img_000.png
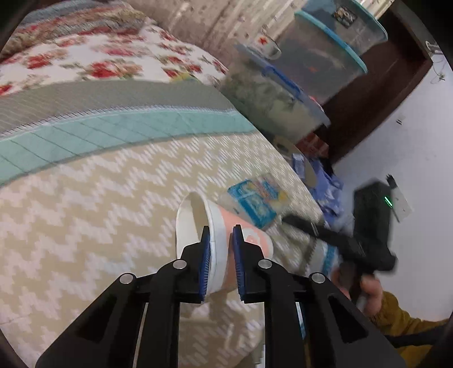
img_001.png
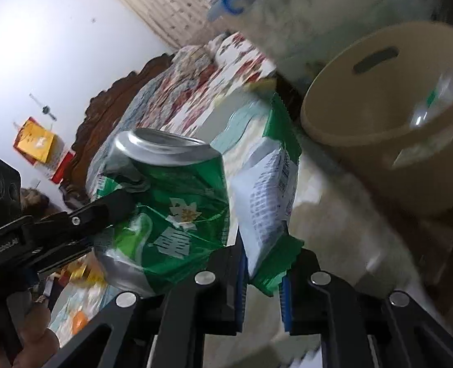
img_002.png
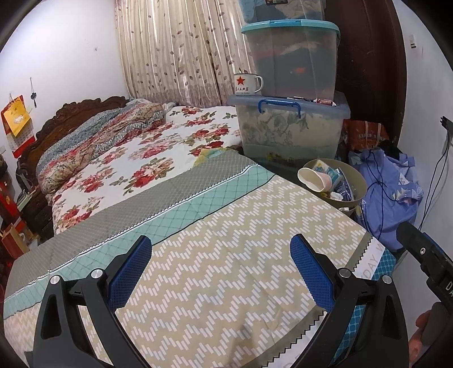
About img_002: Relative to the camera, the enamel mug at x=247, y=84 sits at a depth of 55.5 cm.
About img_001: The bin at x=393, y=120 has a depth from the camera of 31.5 cm.
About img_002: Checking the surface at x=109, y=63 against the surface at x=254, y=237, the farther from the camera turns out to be the surface at x=109, y=63.
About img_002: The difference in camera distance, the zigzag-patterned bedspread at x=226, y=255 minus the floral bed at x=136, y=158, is -62.7 cm.
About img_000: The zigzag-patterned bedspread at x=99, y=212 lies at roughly 13.3 cm from the camera.
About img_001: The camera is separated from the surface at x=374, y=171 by 21.9 cm.
